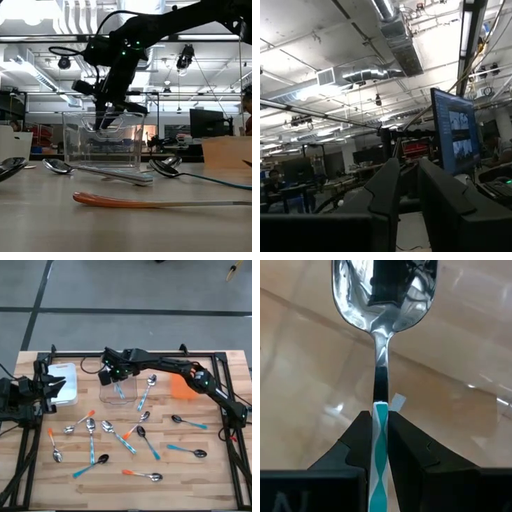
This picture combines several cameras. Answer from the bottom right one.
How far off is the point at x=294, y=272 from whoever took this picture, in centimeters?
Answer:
Approximately 19.6 centimeters
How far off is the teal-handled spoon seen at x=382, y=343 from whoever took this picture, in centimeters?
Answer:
Approximately 10.3 centimeters
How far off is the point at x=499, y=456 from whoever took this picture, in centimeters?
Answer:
Approximately 17.6 centimeters
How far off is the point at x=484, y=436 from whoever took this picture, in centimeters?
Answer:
Approximately 17.7 centimeters
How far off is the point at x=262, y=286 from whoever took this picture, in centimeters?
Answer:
Approximately 20.2 centimeters
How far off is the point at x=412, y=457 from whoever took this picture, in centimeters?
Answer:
Approximately 6.9 centimeters
